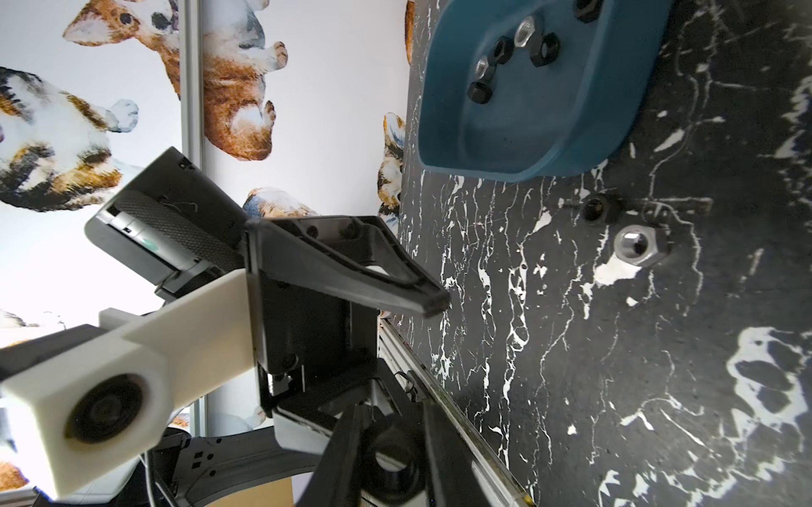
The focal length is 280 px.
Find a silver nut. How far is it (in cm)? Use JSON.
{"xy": [641, 241], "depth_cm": 18.6}
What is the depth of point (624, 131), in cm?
18.8
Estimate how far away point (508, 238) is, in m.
0.305
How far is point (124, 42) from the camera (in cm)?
51.3
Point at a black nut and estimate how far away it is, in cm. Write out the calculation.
Location: (542, 44)
Opposite edges: (528, 49), (559, 49)
Size in the image = 559 - 528 = 31 px
Physical size ≈ 2.6 cm
Distance from the camera = focal length × physical size / size in the image = 280 × 2.6 / 31 = 23.5 cm
